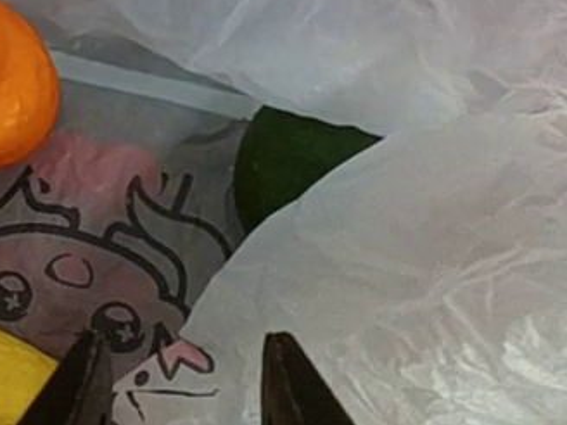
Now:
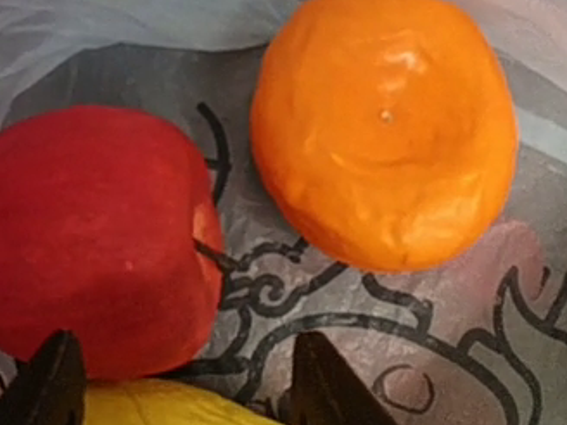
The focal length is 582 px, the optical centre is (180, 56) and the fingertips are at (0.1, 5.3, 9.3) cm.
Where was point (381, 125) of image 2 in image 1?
out of view
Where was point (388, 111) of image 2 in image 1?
out of view
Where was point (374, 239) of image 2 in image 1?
out of view
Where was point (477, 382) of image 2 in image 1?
[126, 260]
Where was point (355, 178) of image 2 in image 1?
out of view
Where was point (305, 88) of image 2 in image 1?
out of view
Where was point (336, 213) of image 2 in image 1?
out of view
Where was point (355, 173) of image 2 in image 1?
out of view
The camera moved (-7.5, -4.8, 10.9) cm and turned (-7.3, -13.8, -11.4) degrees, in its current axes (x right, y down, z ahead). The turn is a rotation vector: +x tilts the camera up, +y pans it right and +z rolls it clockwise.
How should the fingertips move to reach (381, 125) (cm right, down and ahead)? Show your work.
Match in image 1: out of view, so can't triangulate
Depth: about 14.2 cm
Right of the camera: about 5.1 cm
Down from the camera: about 1.7 cm
Offset = (right, down, depth) - fingertips = (5.1, 1.7, 14.2) - (0.1, 5.3, 9.3) = (5.0, -3.6, 4.9) cm
Would closing now pinch that exact spot? no
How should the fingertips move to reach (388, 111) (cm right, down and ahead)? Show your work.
Match in image 1: out of view, so can't triangulate
Depth: about 14.3 cm
Right of the camera: about 5.3 cm
Down from the camera: about 1.4 cm
Offset = (right, down, depth) - fingertips = (5.3, 1.4, 14.3) - (0.1, 5.3, 9.3) = (5.2, -3.9, 5.0) cm
Would closing now pinch that exact spot? no
